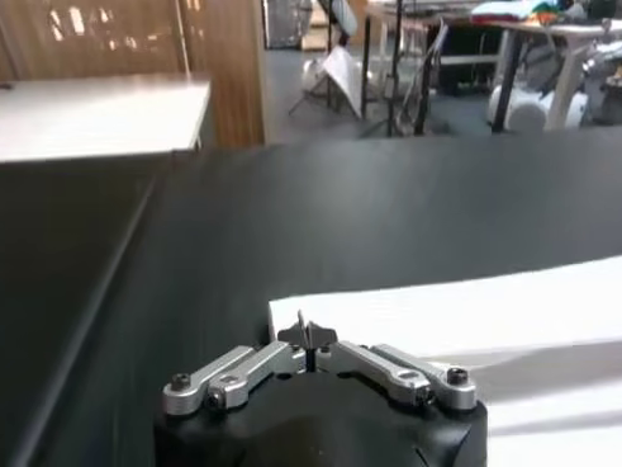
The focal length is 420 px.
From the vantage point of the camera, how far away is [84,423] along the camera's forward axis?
24.6 centimetres

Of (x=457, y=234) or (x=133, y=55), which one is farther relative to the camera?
(x=133, y=55)

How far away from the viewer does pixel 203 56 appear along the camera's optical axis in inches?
44.06

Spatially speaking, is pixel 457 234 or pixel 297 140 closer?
pixel 457 234

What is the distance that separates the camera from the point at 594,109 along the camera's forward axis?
299.4 cm

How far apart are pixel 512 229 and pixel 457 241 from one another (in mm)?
64

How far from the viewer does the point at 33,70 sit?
1.148m

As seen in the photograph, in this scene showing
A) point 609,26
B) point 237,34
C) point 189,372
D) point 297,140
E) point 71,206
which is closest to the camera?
point 189,372

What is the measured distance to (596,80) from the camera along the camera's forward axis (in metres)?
2.957

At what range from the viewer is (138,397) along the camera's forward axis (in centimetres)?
26.1

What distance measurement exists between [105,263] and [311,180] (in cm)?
25.2

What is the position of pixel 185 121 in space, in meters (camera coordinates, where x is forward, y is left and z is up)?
(0.741, 0.227, 0.202)

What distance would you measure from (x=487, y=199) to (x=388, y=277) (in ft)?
0.614

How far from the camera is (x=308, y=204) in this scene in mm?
467

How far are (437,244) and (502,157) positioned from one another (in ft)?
0.781

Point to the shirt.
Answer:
(492,335)

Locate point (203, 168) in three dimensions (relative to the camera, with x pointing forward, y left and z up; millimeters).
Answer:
(552, 145, 87)

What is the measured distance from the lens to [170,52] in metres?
1.197
